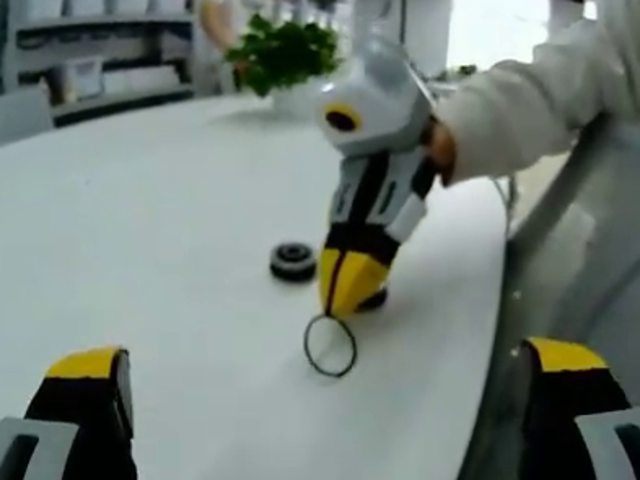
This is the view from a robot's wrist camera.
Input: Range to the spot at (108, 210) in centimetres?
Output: 39.2 centimeters
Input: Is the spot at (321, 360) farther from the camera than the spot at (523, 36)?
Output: Nope
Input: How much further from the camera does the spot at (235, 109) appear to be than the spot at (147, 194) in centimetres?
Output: 62.0 centimeters
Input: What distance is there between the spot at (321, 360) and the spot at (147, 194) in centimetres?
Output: 35.5 centimeters
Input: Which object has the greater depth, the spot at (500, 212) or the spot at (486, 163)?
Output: The spot at (500, 212)
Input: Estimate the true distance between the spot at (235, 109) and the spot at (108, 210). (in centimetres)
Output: 78.0 centimeters
